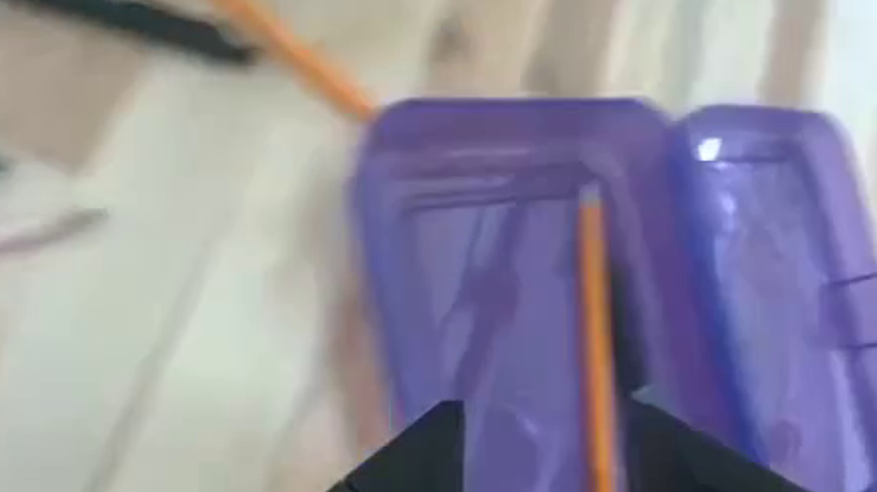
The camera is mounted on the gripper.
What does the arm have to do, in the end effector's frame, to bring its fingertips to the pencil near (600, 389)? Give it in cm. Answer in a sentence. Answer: Using the gripper's own axes, the move from the fingertips to the pencil near (600, 389) is 3.6 cm right, 6.7 cm down and 14.4 cm forward.
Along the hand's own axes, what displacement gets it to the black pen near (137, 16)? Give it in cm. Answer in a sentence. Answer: It's 12.8 cm left, 7.5 cm up and 13.9 cm forward.
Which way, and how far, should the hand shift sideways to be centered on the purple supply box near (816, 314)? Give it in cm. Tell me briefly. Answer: 16.7 cm right, approximately.
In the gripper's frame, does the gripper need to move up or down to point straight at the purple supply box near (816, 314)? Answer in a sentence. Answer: Move down.
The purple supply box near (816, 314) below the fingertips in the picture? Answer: No.
